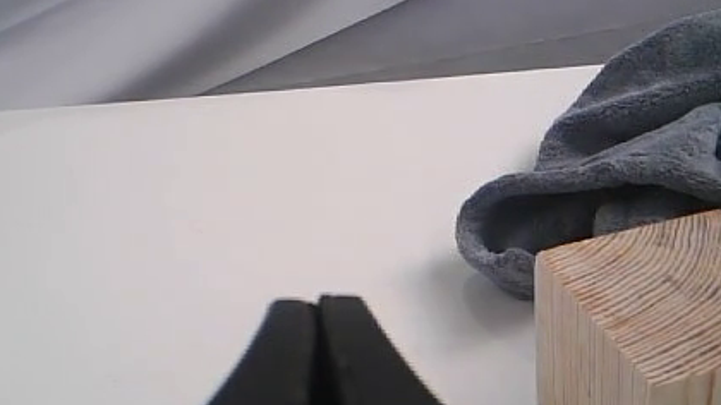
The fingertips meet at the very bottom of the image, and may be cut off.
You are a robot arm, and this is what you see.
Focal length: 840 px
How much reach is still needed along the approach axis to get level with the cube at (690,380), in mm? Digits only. 109
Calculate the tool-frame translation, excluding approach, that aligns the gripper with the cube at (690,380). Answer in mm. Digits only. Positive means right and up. [+109, -73]
